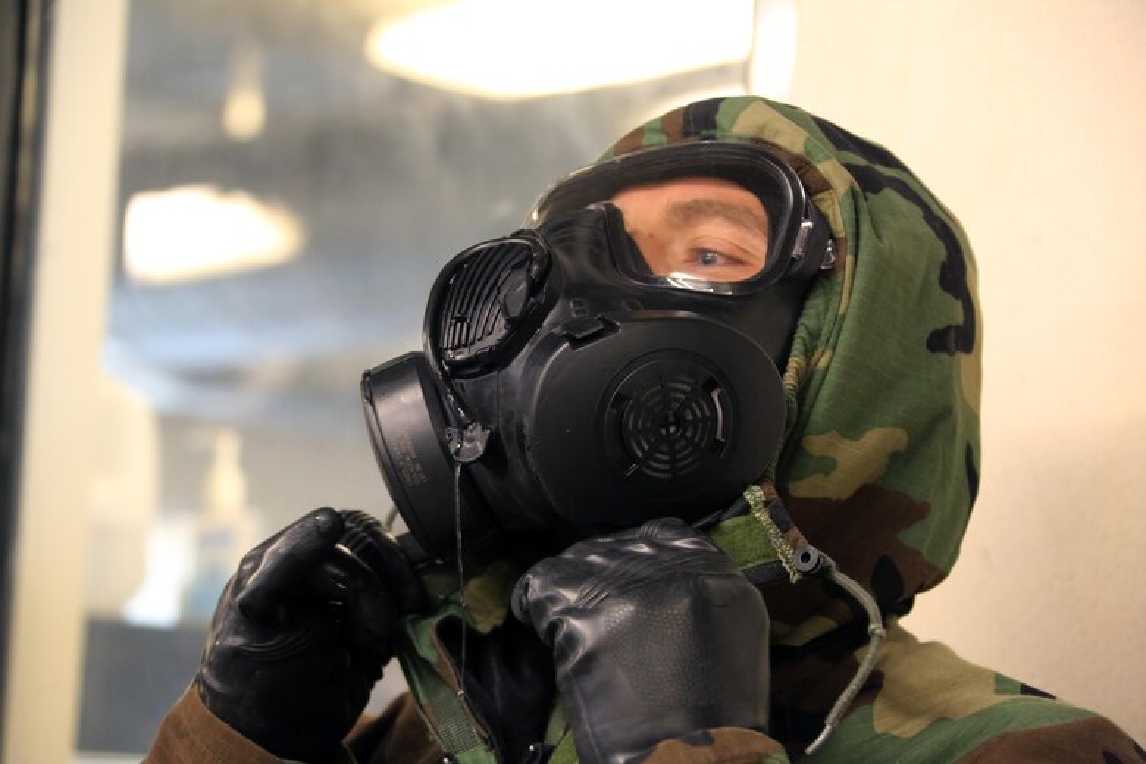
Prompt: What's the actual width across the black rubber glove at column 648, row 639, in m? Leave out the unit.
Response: 0.122

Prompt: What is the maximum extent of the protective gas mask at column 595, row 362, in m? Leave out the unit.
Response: 0.256

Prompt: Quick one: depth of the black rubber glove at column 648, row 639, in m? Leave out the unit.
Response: 0.753

